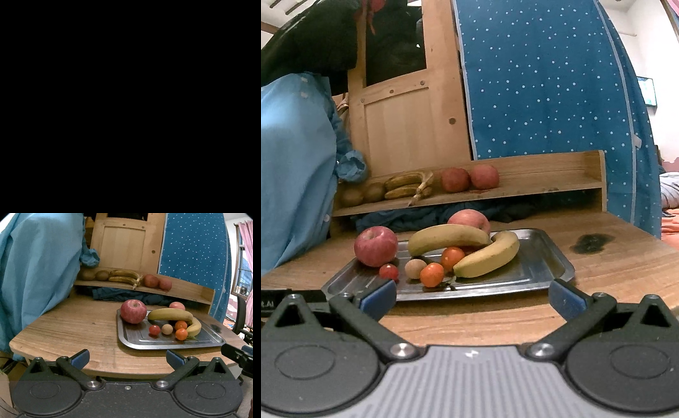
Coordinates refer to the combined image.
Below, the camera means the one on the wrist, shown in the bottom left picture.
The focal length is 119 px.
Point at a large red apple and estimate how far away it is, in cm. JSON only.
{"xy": [133, 311], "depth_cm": 27.4}
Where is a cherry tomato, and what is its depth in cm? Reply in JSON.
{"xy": [154, 329], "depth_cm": 25.7}
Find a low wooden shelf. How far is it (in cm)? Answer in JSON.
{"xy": [190, 292], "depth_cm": 56.8}
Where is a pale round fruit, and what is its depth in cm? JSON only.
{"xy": [167, 329], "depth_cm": 26.7}
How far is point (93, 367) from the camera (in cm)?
15.5
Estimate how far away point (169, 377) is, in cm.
6.7
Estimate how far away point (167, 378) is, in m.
0.07
